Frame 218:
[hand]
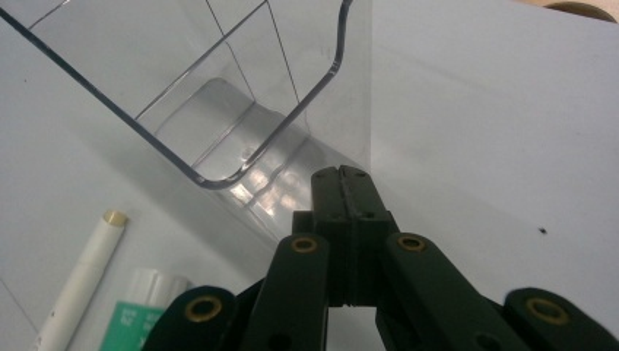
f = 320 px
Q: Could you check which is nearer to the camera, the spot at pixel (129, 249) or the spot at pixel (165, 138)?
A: The spot at pixel (129, 249)
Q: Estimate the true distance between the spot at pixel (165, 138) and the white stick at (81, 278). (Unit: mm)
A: 86 mm
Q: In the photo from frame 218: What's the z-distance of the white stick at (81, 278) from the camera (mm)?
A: 156 mm
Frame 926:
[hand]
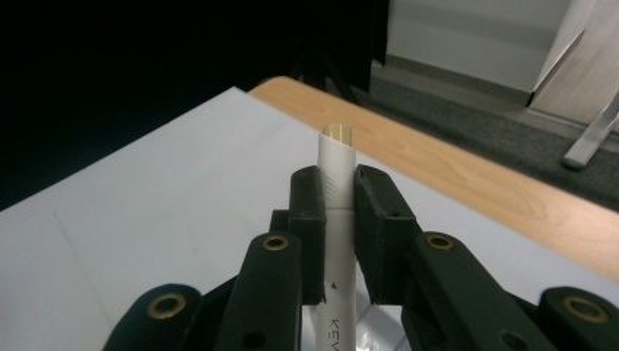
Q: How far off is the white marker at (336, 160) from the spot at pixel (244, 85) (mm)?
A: 1173 mm
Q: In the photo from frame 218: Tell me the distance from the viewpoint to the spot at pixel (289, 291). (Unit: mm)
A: 57 mm
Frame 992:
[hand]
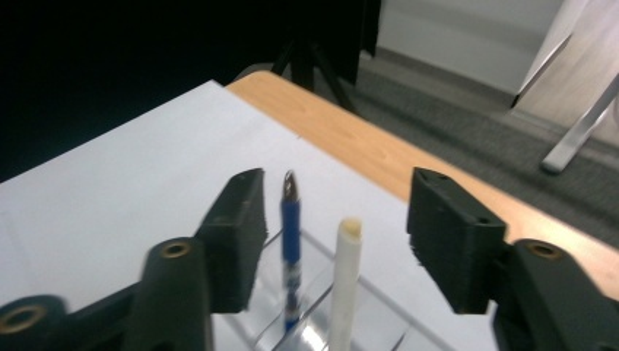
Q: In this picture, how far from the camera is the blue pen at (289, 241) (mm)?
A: 183 mm
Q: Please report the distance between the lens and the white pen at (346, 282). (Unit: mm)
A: 158 mm
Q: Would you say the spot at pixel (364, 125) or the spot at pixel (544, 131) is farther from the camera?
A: The spot at pixel (544, 131)
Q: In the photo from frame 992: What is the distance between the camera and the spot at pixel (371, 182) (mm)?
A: 348 mm
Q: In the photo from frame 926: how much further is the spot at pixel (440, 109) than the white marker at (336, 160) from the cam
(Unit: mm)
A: 1417 mm
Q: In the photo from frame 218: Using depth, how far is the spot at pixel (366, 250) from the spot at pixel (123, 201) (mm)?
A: 156 mm
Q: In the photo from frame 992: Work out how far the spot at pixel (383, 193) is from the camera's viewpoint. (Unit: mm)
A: 336 mm
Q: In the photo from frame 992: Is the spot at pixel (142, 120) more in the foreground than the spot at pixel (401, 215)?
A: No
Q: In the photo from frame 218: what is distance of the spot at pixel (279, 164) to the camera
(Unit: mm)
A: 170 mm
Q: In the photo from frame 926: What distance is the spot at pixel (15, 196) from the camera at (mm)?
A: 694 mm
